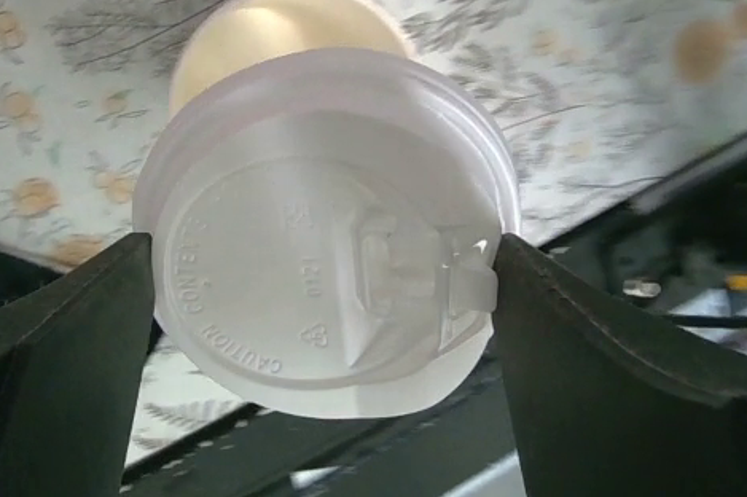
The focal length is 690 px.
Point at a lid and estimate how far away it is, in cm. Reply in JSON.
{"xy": [327, 209], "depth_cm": 13.7}
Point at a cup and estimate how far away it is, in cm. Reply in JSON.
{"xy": [317, 26], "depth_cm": 23.4}
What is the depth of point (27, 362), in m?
0.083
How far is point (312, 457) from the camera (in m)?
0.397
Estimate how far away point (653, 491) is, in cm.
7.4
